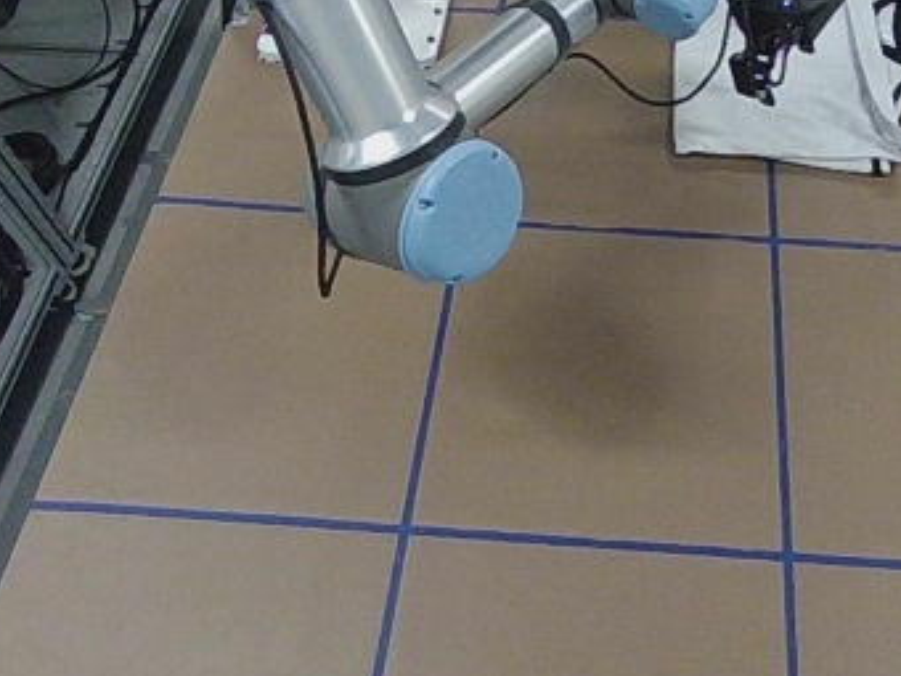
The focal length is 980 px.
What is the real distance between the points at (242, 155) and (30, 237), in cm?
99.2
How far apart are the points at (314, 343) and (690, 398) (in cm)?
44.5
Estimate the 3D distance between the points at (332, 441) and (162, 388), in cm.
21.4
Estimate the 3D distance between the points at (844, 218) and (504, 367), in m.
0.477
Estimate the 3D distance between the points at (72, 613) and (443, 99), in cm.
66.1
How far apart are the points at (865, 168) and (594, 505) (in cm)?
58.9
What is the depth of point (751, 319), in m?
1.168
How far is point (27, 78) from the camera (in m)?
2.430
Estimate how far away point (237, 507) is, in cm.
103.5
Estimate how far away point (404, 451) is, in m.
1.076
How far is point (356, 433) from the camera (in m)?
1.085
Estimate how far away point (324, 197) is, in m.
0.821
